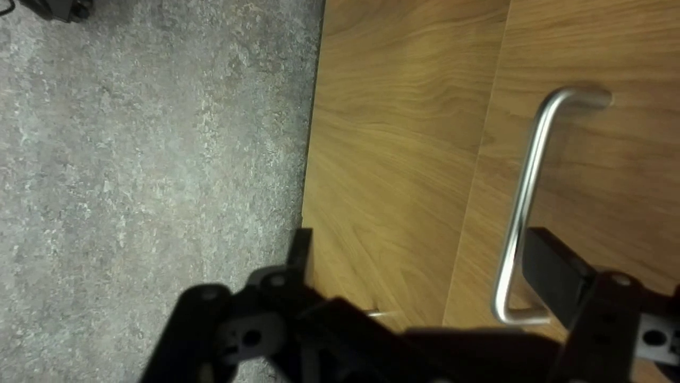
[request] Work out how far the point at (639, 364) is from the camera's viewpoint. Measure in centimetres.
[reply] 16.0 cm
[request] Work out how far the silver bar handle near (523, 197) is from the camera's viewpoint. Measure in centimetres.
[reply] 17.9 cm
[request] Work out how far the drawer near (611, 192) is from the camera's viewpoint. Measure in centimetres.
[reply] 16.6 cm
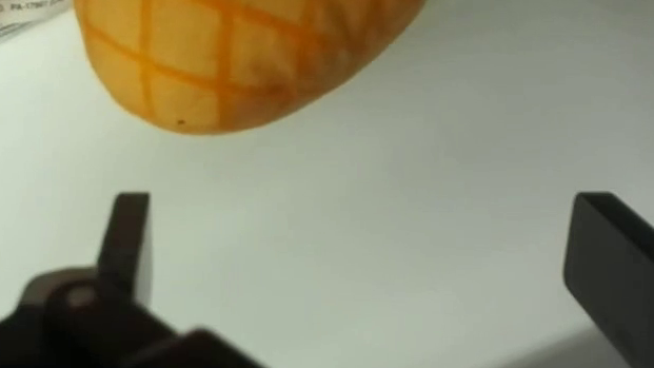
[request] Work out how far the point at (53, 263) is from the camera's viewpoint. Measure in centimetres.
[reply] 28.8 cm
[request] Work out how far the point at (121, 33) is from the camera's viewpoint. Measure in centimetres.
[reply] 17.7 cm
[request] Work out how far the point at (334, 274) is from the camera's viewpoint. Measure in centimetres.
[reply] 30.2 cm
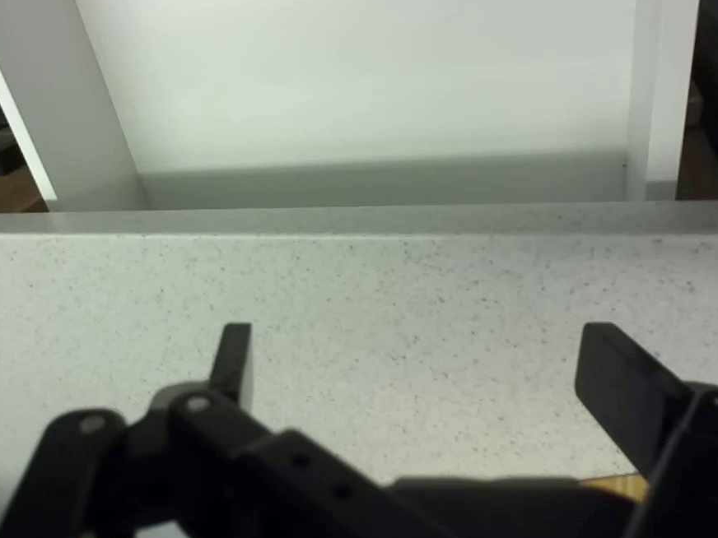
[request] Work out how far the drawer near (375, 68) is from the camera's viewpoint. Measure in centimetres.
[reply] 40.3 cm
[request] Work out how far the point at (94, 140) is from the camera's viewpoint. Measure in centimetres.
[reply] 44.3 cm
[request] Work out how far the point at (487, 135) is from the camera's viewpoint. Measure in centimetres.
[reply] 41.0 cm
